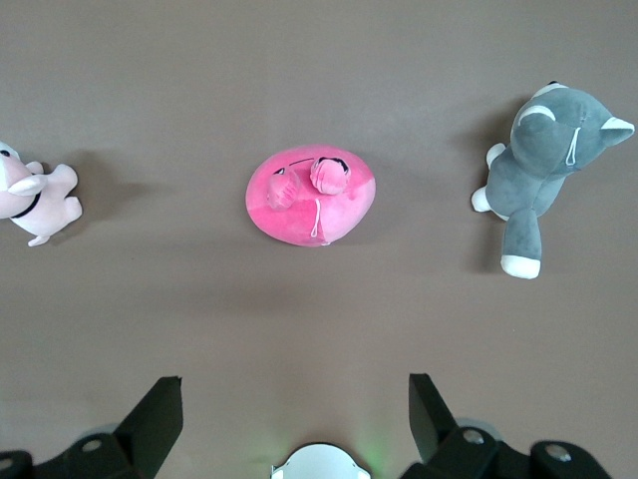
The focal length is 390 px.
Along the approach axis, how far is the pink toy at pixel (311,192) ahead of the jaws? 34.3 cm ahead.
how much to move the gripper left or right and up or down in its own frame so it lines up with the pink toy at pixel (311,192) It's 0.2 cm right and 8.3 cm up in the gripper's frame.
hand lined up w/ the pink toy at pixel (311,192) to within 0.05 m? no
